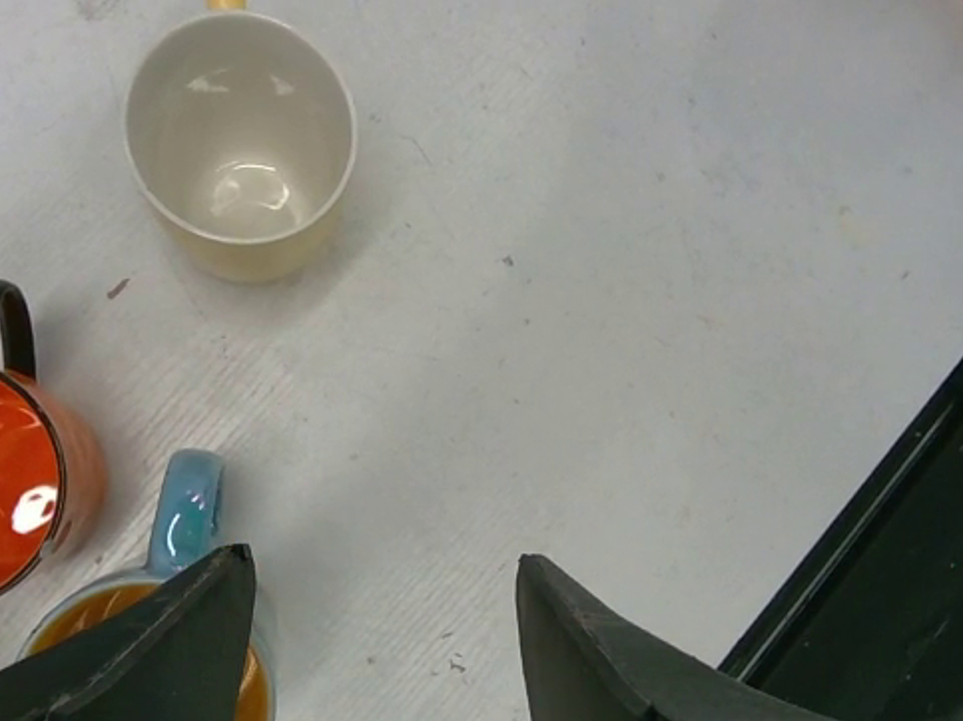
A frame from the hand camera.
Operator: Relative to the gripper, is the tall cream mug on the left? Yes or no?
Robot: Yes.
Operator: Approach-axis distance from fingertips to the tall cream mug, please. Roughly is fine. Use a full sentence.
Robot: The along-axis distance from the fingertips to the tall cream mug works out to 235 millimetres.
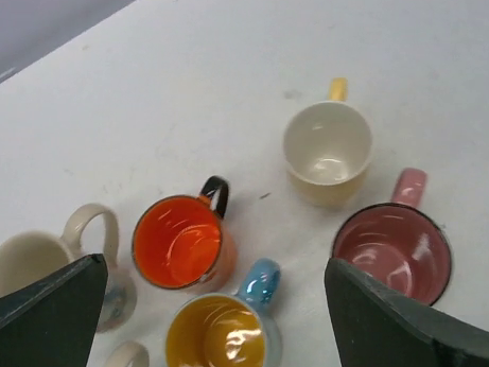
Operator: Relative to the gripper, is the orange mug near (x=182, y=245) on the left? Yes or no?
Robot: Yes.
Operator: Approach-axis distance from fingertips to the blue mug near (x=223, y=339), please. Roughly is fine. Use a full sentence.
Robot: The along-axis distance from the fingertips to the blue mug near (x=223, y=339) works out to 91 millimetres.
